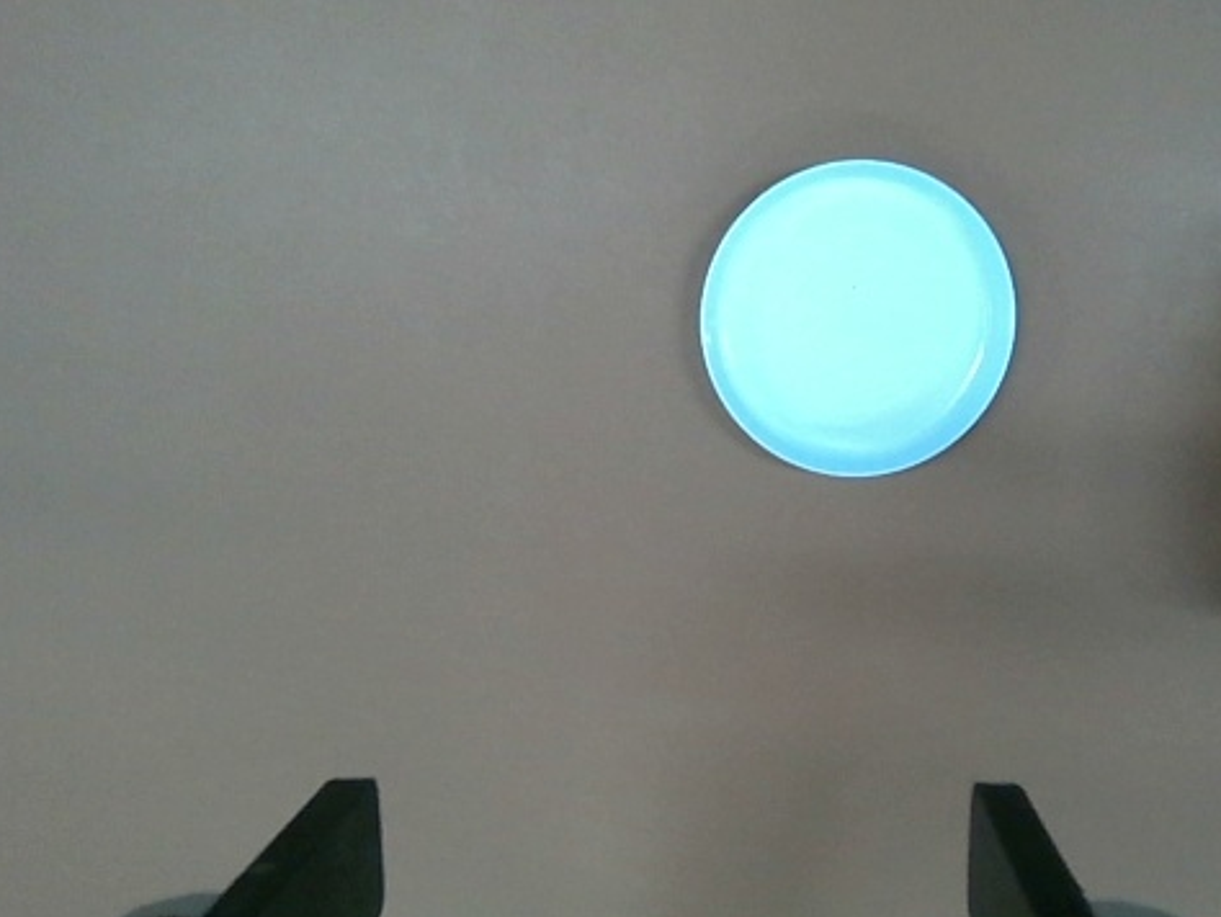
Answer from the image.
Would a 0.4 metres slot accommodate the blue plate widthwise?

yep

